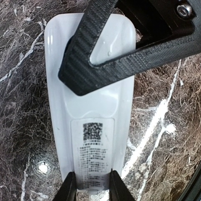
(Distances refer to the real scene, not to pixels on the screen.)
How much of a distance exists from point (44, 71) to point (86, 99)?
14.3cm

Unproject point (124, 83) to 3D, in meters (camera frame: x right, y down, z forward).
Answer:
(0.013, -0.009, 0.075)

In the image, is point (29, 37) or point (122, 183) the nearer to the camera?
point (122, 183)

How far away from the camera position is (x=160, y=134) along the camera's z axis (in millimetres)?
189

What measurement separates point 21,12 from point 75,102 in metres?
0.25

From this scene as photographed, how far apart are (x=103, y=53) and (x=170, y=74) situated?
0.18 meters

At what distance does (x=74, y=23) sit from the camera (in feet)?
0.20

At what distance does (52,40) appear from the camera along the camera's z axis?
64 millimetres

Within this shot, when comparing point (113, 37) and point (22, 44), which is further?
point (22, 44)

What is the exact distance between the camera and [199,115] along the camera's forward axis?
19.7cm

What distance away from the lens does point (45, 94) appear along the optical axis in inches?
7.31

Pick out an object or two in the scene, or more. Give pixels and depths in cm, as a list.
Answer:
- white remote control [93, 108]: 7.4 cm

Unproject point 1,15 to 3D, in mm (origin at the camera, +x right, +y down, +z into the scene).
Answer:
(-189, -168, 199)

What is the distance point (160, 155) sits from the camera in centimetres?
18.5

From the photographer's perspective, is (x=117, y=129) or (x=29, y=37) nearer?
(x=117, y=129)

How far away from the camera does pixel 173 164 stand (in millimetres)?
184

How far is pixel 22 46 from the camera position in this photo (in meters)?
0.19

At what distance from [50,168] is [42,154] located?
0.072ft
